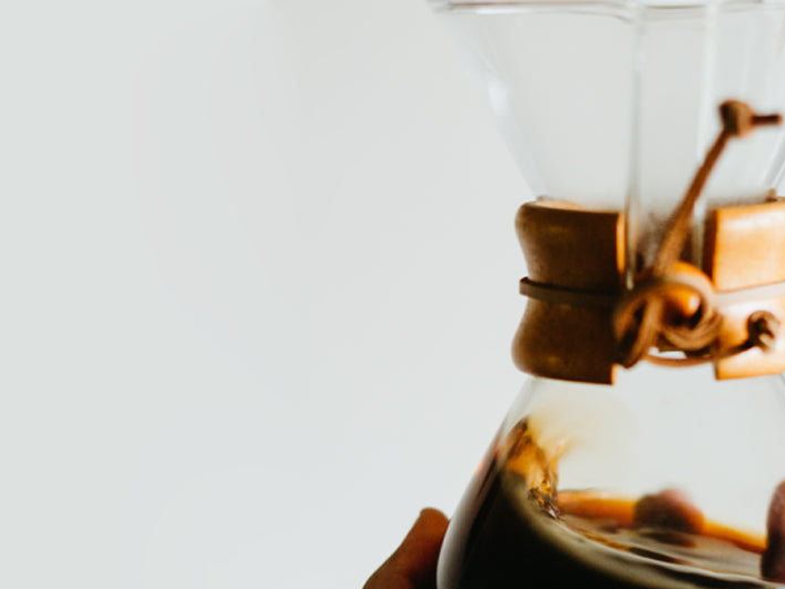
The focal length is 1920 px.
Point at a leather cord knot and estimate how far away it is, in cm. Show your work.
Position in the image: (679, 283)
Edges: (658, 363), (739, 101)
Size in the image = √((739 − 658)² + (363 − 101)²) = 274 px
Actual size ≈ 7.9 cm
Depth = focal length × actual size ÷ size in the image = 1920 × 7.9 ÷ 274 = 55.4 cm
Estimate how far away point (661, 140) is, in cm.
56.7
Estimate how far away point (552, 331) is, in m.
0.57
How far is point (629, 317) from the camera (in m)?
0.55
